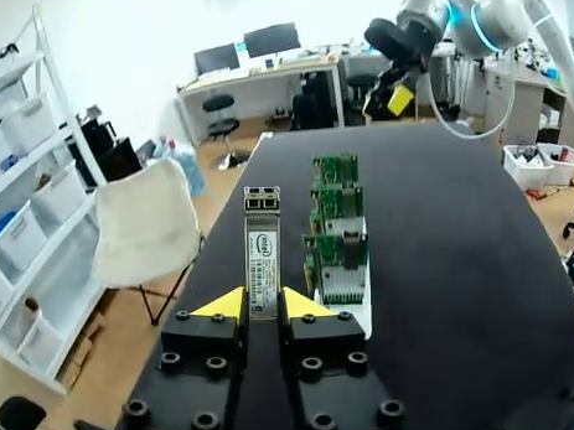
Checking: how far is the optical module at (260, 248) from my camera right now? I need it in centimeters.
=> 10.9 cm
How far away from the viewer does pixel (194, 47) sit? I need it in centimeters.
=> 269.1 cm
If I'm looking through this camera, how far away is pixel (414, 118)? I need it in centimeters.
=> 246.2 cm
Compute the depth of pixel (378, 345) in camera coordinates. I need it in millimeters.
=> 288 mm
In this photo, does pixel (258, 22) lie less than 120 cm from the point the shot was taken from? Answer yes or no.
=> no
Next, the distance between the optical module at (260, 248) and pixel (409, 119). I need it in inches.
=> 114.8 in
